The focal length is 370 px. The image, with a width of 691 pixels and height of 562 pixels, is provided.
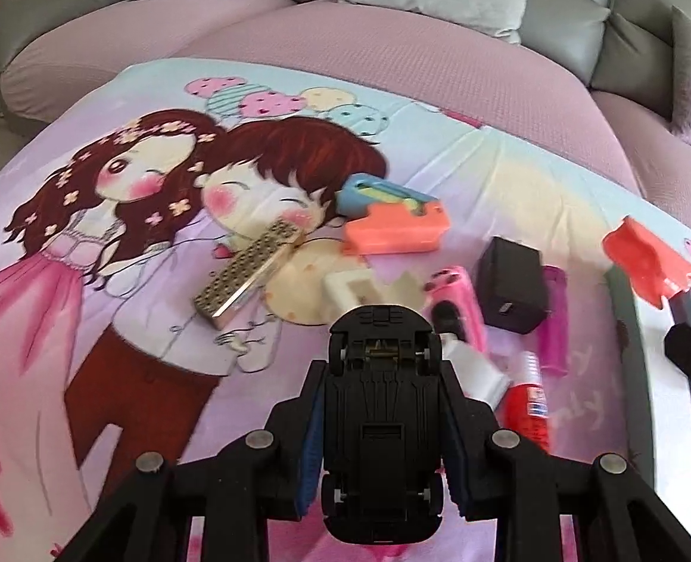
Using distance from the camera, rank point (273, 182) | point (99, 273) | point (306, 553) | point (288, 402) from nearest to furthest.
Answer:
1. point (288, 402)
2. point (306, 553)
3. point (99, 273)
4. point (273, 182)

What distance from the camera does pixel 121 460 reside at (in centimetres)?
14.2

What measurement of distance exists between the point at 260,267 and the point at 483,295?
0.130 meters

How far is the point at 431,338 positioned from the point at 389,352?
14 mm

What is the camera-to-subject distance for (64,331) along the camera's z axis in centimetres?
17.2

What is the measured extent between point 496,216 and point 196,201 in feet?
0.729

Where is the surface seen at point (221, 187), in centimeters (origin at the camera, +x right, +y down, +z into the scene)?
(-9.0, -6.7, 24.9)

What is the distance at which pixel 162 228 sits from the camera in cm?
22.6

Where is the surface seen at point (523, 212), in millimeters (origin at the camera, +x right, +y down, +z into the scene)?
(143, -56, 268)

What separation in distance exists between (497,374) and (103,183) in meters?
0.300

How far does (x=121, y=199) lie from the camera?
0.234 meters

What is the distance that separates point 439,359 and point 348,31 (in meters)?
0.585

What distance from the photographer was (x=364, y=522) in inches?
3.33

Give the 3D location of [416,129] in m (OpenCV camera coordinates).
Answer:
(0.065, -0.144, 0.320)

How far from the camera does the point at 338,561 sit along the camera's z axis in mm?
128

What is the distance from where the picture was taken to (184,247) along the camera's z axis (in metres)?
0.221

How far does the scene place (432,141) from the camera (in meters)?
0.310

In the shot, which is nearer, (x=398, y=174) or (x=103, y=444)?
(x=103, y=444)

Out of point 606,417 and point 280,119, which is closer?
point 606,417

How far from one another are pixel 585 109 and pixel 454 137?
369mm

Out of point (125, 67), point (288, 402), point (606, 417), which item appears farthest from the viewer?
point (125, 67)

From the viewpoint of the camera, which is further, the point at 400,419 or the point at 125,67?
the point at 125,67

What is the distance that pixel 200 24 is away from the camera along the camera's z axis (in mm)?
554
